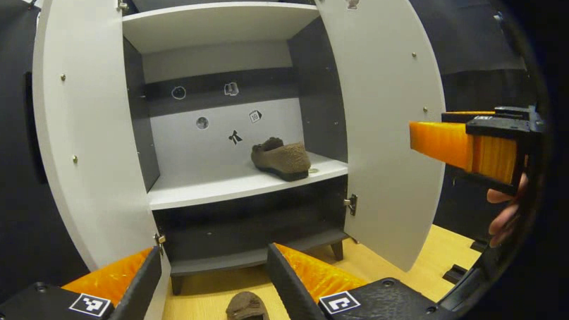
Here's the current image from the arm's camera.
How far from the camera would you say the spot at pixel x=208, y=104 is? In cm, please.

70.7 cm

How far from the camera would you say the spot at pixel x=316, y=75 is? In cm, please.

64.9 cm

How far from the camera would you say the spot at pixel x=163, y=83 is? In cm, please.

62.7 cm

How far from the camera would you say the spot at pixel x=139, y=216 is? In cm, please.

36.9 cm

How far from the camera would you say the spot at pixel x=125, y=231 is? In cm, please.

28.6 cm

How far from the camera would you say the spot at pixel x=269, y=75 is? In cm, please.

78.8 cm

